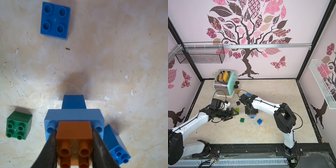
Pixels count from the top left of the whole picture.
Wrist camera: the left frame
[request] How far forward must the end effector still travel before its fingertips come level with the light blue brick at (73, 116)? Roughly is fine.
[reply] 1 centimetre.
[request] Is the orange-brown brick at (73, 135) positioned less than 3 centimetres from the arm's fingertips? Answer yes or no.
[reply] Yes.
